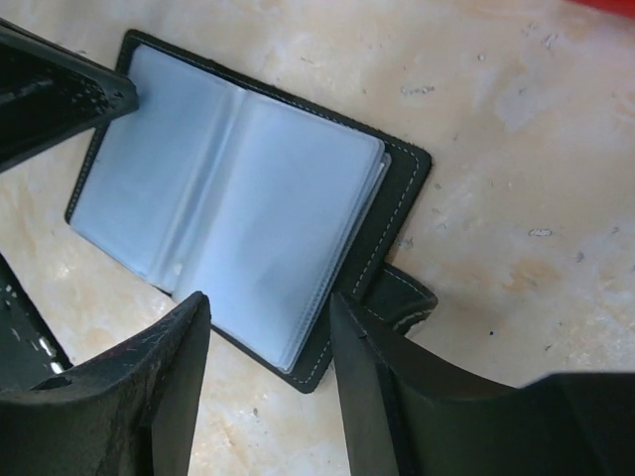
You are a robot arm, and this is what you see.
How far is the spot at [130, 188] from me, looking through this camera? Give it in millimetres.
Looks like 199 mm.
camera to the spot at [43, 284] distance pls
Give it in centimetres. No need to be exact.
Roughly 24 cm.
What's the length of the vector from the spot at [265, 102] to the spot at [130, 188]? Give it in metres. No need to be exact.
It comes to 0.08 m.
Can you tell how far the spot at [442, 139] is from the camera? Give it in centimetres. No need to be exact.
The spot at [442, 139] sits about 15 cm away.
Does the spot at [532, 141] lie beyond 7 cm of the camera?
Yes
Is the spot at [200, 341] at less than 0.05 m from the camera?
No
